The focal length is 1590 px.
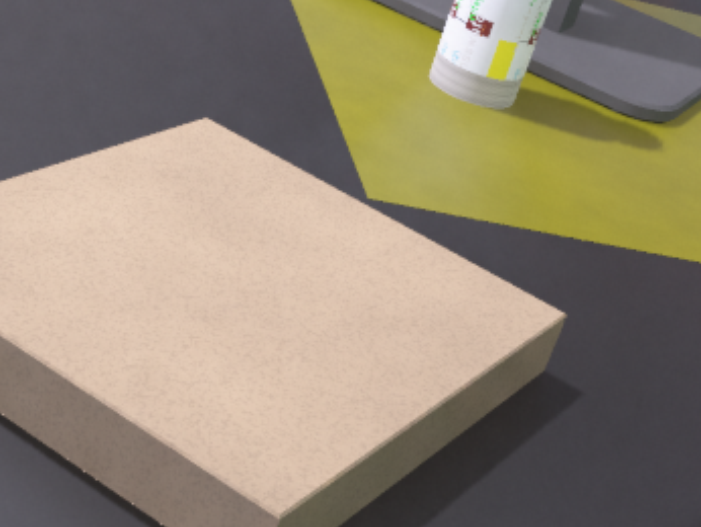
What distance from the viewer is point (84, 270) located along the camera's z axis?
0.470m

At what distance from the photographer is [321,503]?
41.5cm

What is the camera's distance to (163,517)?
16.31 inches

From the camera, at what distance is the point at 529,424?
0.518 meters

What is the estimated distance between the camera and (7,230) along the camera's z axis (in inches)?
18.81

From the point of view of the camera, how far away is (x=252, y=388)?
0.441 m
